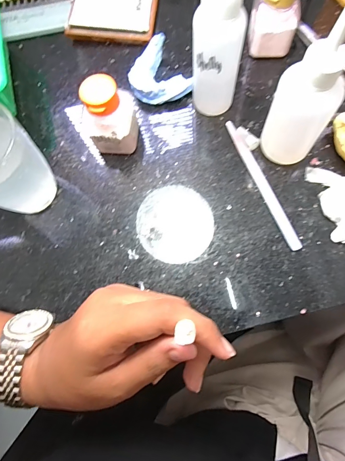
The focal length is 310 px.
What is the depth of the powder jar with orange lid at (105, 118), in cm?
27.9
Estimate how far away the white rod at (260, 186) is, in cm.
29.2
